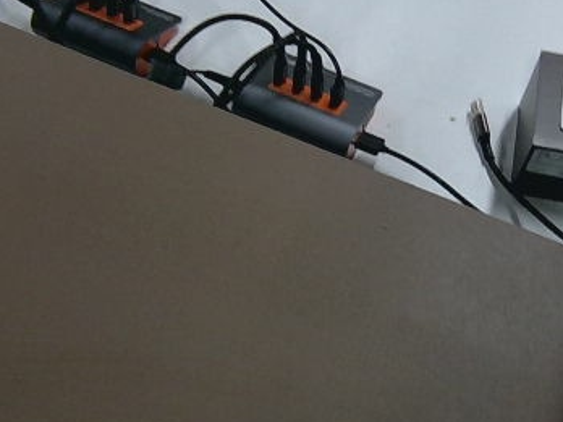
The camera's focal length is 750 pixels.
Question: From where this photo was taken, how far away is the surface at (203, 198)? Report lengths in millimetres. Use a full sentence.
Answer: The surface at (203, 198) sits 421 mm from the camera.

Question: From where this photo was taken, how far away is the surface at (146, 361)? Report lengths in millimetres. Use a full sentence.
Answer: The surface at (146, 361) sits 383 mm from the camera.

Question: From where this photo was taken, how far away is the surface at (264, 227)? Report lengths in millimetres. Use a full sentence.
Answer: The surface at (264, 227) sits 411 mm from the camera.

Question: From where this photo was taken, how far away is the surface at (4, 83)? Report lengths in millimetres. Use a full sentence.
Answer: The surface at (4, 83) sits 461 mm from the camera.

